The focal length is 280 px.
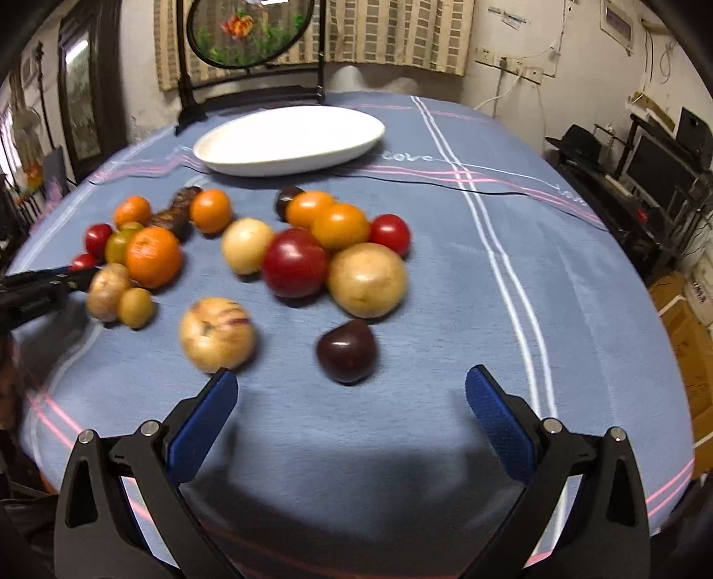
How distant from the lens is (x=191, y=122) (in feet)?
1.65

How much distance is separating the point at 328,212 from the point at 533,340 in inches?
6.17

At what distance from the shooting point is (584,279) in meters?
0.18

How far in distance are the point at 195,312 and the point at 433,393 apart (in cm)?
12.8

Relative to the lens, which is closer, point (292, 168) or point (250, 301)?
point (250, 301)

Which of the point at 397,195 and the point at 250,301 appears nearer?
the point at 250,301

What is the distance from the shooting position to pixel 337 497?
93mm

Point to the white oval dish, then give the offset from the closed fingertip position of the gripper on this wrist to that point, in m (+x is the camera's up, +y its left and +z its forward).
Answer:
(290, 139), offset (0.260, 0.093, 0.224)

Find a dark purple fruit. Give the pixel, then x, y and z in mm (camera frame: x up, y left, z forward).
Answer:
(348, 351), at (-28, 2, 123)

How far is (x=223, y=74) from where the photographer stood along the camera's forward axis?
2.869ft

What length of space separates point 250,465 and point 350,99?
2.342 feet

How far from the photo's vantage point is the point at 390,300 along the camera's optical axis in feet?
0.48

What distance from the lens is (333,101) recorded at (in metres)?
0.54

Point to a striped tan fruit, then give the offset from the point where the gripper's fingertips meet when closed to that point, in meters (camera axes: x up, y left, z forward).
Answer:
(217, 334), offset (0.016, 0.065, -0.012)

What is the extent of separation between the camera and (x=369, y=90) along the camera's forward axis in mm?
968

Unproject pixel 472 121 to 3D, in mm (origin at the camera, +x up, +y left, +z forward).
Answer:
(357, -252, 457)

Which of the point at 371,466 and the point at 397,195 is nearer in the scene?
the point at 371,466

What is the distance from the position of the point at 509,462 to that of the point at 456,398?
0.06 metres

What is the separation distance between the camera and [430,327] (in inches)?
6.14

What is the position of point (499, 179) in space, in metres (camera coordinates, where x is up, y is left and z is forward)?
(0.135, -0.178, 0.277)
